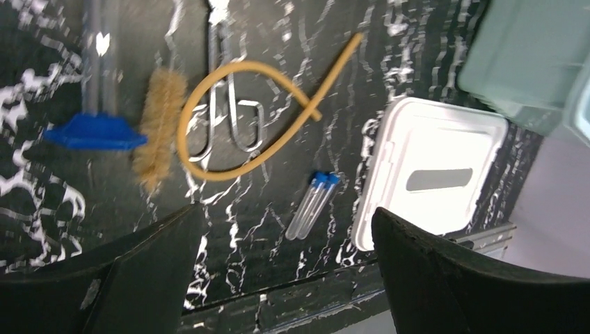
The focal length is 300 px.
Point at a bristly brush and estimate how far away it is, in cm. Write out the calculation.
Position in the image: (166, 90)
Opposite edges: (147, 93), (183, 100)
Size in pixels = √((183 - 147)² + (100 - 93)²) = 37 px
Physical size ≈ 2.5 cm
Depth = focal length × physical size / size in pixels = 300 × 2.5 / 37 = 20.3 cm
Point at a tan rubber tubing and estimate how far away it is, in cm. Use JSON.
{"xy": [242, 66], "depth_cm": 24.0}
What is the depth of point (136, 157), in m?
0.221
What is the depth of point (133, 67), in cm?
21.4
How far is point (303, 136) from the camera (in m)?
0.312
